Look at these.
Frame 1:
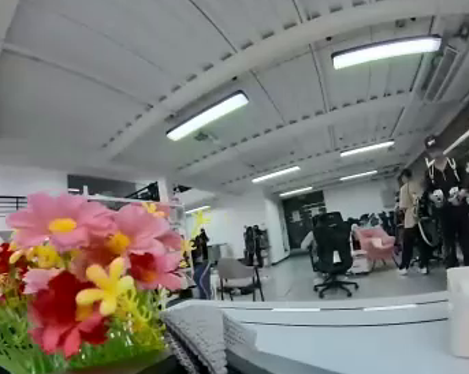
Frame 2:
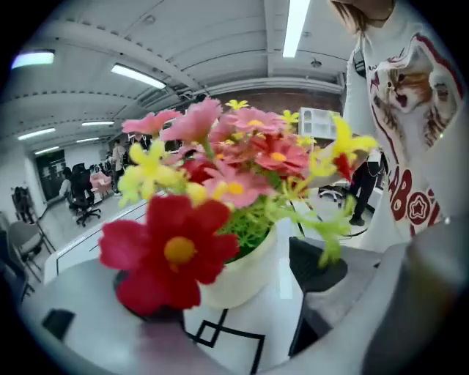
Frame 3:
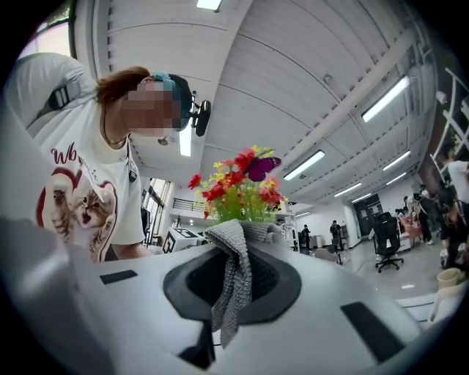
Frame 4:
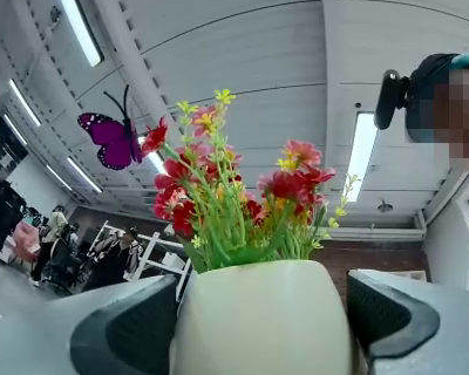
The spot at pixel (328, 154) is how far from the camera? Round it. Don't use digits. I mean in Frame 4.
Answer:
One hundred seventy-nine centimetres
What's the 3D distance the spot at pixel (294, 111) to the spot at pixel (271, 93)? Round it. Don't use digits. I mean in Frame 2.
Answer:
Seventy-seven centimetres
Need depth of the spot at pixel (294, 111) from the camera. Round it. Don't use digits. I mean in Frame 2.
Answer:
Two hundred thirty-seven centimetres
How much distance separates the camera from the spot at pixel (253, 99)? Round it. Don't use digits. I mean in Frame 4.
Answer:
One hundred eighty-two centimetres
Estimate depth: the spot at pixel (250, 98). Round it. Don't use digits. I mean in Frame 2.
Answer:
Two hundred fifty centimetres
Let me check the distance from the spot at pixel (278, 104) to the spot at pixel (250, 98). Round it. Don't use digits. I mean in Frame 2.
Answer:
Seventy-seven centimetres
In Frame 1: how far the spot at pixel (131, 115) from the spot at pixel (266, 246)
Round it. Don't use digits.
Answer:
Four hundred two centimetres
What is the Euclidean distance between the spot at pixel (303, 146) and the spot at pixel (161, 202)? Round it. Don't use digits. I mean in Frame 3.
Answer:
Seven hundred ninety-four centimetres
